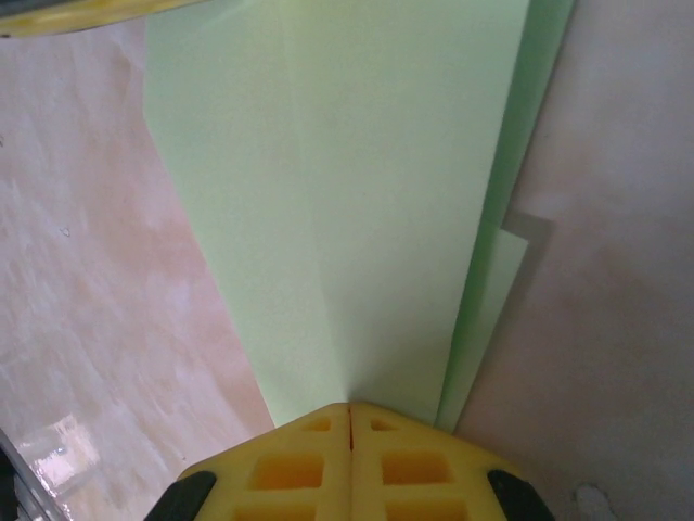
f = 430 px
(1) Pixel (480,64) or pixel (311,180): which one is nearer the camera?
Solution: pixel (480,64)
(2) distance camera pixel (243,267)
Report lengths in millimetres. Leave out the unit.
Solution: 105
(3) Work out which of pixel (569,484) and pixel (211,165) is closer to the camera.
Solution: pixel (569,484)
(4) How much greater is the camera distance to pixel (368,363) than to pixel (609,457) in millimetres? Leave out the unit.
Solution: 23
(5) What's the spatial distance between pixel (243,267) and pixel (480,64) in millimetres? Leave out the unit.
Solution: 69
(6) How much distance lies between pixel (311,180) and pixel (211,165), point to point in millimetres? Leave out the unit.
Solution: 32
